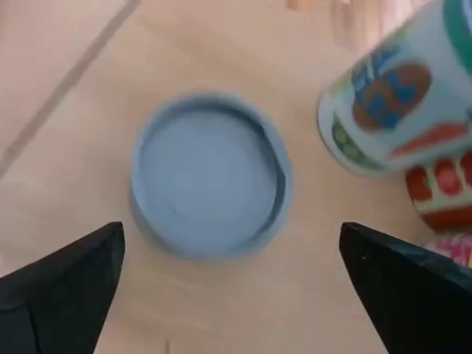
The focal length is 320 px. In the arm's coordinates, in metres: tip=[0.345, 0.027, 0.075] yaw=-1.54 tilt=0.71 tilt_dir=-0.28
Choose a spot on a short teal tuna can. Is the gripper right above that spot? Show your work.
Short teal tuna can: at (209, 177)
Spot straight below the gripper: (220, 240)
Offset right in the image ≈ -0.004 m
Offset up in the image ≈ 0.026 m
Image right, in the arm's axes = (cos(yaw), sin(yaw)) = (cos(-1.54), sin(-1.54)) = (0.031, -1.000)
Image up, in the arm's axes = (-sin(yaw), cos(yaw)) = (1.000, 0.031)
Move = offset right × image right + offset up × image up = -0.004 × (0.031, -1.000) + 0.026 × (1.000, 0.031) = (0.026, 0.005) m
New position = tip + move = (0.345, 0.027) + (0.026, 0.005) = (0.371, 0.032) m
Distance to move = √(0.026² + 0.005²) = 0.026 m
Lined up (within 0.02 m)? 0.026 ≥ 0.02, so no
